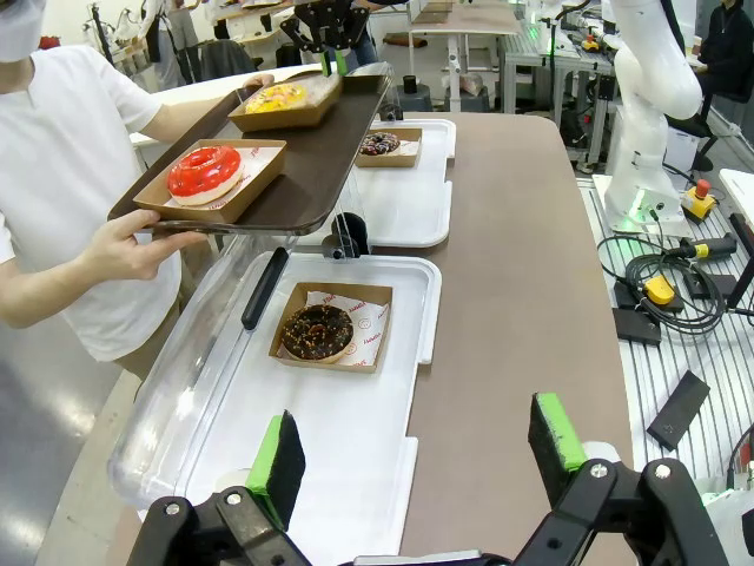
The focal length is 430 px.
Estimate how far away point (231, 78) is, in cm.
161.7
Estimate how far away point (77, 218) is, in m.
0.528
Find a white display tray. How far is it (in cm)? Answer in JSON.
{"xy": [404, 205], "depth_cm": 74.8}
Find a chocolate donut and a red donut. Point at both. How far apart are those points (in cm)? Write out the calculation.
Chocolate donut: at (318, 335), depth ≈ 54.5 cm
Red donut: at (205, 176), depth ≈ 40.9 cm
Gap across the image ≈ 20.5 cm
Depth gap = 54.5 - 40.9 = 13.6 cm
Total distance = sqrt(gap across the image^2 + depth gap^2) = sqrt(20.5^2 + 13.6^2) = 24.6 cm
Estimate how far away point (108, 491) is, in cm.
128.8
